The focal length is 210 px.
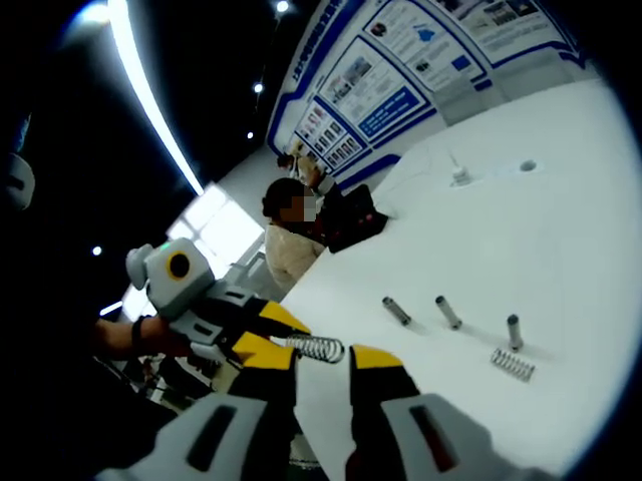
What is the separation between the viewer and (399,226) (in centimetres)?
50.2

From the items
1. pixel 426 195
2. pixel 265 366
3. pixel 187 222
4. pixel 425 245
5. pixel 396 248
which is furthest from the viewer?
pixel 187 222

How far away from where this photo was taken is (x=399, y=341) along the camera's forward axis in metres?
0.261

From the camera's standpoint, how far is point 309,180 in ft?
7.838

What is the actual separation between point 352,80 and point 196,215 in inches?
156.19

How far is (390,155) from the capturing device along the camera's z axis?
2563mm

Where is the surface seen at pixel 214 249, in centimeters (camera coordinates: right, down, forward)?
(-237.0, 0.9, 410.2)

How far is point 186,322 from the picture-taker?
6.22 inches

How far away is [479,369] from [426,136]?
247.8cm

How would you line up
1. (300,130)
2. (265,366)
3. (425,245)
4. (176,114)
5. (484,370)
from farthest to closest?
(300,130) → (176,114) → (425,245) → (484,370) → (265,366)

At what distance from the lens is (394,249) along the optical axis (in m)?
0.449

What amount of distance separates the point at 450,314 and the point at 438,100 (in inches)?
76.90

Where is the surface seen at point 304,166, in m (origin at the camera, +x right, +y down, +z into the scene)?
(-0.241, -0.995, 2.419)

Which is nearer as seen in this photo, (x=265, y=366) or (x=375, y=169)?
(x=265, y=366)

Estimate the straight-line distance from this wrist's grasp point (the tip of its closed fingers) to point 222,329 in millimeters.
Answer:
93

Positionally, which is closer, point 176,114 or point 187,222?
point 176,114

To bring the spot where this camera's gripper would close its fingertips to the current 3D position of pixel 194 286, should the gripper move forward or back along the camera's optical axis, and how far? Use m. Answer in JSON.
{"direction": "forward", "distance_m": 0.054}

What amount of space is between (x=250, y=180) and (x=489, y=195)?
4763 millimetres

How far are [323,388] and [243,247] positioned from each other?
173.69 inches

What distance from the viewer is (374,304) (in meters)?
0.366

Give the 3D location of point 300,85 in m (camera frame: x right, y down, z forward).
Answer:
(-0.342, -2.341, 2.346)

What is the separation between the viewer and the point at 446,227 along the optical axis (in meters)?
0.353

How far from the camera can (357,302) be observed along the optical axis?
1.344 feet

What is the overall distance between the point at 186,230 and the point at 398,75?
4663 millimetres

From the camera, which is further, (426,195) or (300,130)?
(300,130)

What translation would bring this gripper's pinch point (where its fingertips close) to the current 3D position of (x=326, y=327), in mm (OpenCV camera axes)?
(1, 104, 296)

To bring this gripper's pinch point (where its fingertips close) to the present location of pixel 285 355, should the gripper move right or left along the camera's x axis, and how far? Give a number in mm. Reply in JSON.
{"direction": "left", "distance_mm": 22}
